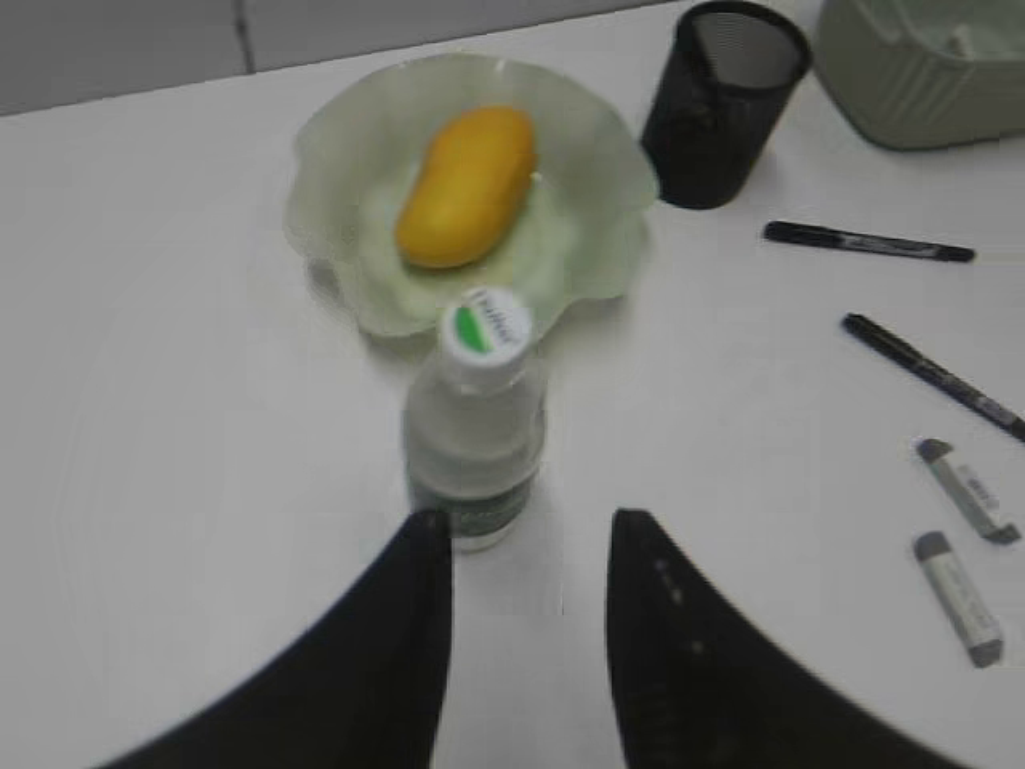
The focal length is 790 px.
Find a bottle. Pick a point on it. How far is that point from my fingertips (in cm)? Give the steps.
Where the fingertips would meet: at (530, 589), depth ~ 12.0 cm
Bottle: at (474, 401), depth ~ 28.4 cm
Ahead = object depth - fingertip depth = 28.4 - 12.0 = 16.4 cm
Right of the fingertips ~ -1.6 cm
Down from the fingertips ~ -1.9 cm
Distance = sqrt(ahead**2 + right**2 + down**2) = sqrt(16.4**2 + (-1.6)**2 + (-1.9)**2) = 16.6 cm
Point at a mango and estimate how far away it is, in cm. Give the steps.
Position in the image: (465, 201)
Edge pixels: (436, 269), (505, 106)
Span in pixels = sqrt((505 - 436)**2 + (269 - 106)**2) = 177 px
Real span ~ 11.0 cm
Depth = focal length * real span / span in pixels = 790 * 11.0 / 177 = 49.1 cm
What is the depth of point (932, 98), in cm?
51.7
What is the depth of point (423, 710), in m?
0.095
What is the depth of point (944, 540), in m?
0.408
